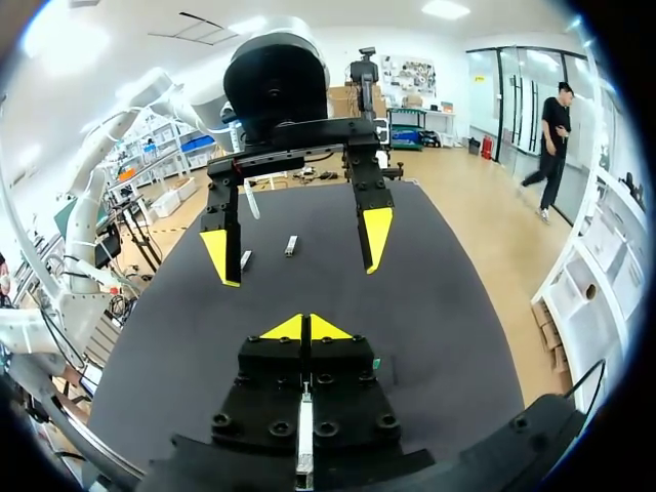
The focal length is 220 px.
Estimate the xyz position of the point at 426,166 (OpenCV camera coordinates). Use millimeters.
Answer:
(1565, -997, 2591)

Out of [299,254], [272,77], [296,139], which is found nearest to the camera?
[272,77]

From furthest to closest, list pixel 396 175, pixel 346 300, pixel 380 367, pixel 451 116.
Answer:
pixel 451 116 → pixel 396 175 → pixel 346 300 → pixel 380 367

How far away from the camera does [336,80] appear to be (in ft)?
9.32

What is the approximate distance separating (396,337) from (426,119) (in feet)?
14.17

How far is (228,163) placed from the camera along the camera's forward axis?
15.1 centimetres

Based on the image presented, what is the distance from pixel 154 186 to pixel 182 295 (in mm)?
5038

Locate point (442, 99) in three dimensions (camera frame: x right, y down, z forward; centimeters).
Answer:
(249.1, -269.2, 300.5)

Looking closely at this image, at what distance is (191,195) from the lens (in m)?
2.91

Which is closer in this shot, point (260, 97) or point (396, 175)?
point (260, 97)

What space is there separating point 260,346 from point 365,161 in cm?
13.0

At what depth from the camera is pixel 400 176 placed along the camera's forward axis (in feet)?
6.93

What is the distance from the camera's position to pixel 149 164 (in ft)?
7.57

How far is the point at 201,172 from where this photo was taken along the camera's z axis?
12.441 ft

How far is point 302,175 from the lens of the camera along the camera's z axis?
8.660 ft

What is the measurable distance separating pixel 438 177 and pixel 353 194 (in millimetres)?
2328

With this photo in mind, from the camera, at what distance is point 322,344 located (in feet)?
0.26

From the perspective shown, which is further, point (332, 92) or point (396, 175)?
point (332, 92)

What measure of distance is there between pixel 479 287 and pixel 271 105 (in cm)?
38.5

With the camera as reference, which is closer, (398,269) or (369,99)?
(398,269)

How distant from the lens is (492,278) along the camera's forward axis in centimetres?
107.3

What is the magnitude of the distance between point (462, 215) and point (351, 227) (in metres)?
1.76

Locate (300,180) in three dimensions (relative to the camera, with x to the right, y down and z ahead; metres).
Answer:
(-0.156, -0.689, 2.530)
